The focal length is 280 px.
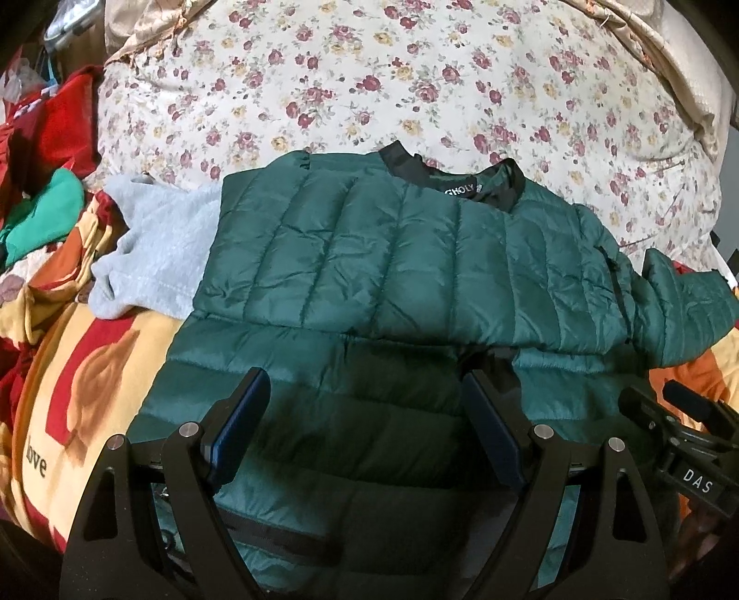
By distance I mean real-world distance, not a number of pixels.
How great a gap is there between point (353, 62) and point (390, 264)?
0.302 meters

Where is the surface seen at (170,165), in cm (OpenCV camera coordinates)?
(-31.1, -21.8, 33.7)

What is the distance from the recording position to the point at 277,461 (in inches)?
5.11

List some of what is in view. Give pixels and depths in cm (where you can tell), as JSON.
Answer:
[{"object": "floral quilt", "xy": [393, 83], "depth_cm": 29.1}, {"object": "dark green quilted puffer jacket", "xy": [370, 286], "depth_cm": 19.8}, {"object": "grey fleece garment", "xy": [148, 259]}]

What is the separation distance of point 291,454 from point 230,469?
70 mm

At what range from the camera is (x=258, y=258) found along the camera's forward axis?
0.205 m

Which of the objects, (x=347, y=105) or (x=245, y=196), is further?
(x=347, y=105)

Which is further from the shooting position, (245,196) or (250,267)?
(245,196)

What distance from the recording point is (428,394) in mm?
167

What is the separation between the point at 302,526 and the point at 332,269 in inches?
6.56

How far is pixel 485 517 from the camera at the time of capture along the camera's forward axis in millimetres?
110

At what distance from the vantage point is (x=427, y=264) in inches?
7.99

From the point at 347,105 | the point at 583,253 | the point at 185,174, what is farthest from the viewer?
the point at 185,174

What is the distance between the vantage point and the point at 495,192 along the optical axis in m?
0.277

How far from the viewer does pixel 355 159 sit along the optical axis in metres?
0.283

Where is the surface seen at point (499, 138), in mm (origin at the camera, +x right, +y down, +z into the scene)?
(178, -219, 303)

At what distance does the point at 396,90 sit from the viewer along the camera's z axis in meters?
0.294

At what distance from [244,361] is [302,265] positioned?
80 millimetres
